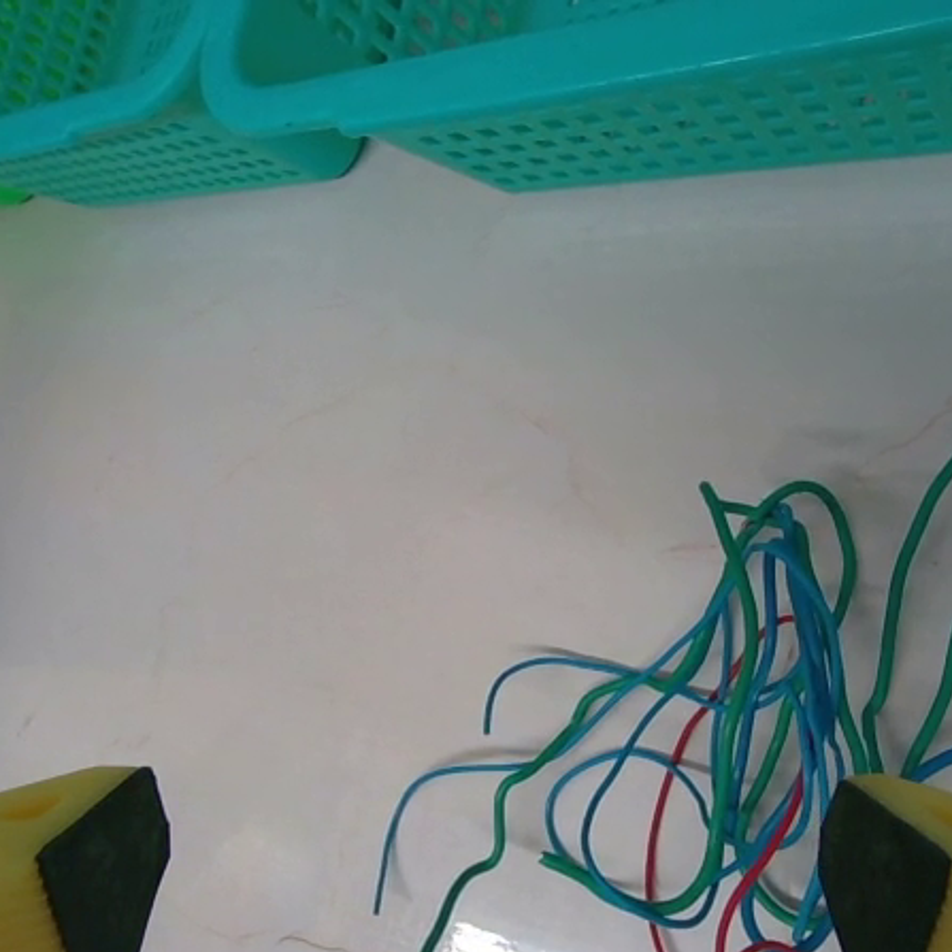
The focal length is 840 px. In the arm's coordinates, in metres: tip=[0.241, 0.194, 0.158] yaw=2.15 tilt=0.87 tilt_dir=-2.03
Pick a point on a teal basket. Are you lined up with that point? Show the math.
Teal basket: at (520, 94)
Where the gripper would land if lowered vertically: (783, 767)
Gap right in the picture: about -0.020 m
Gap up in the picture: about 0.136 m
Picture right, in the arm's axes = (cos(yaw), sin(yaw)) = (cos(2.15), sin(2.15)) = (-0.547, 0.837)
Picture up, in the arm's axes = (-sin(yaw), cos(yaw)) = (-0.837, -0.547)
Move = gap right * picture right + gap up * picture up = -0.020 * (-0.547, 0.837) + 0.136 * (-0.837, -0.547) = (-0.103, -0.091) m
Target = tip + move = (0.241, 0.194) + (-0.103, -0.091) = (0.138, 0.103) m
Length of the move = sqrt((-0.103)^2 + (-0.091)^2) = 0.137 m
Lined up (within 0.02 m)? 0.137 >= 0.02, so no
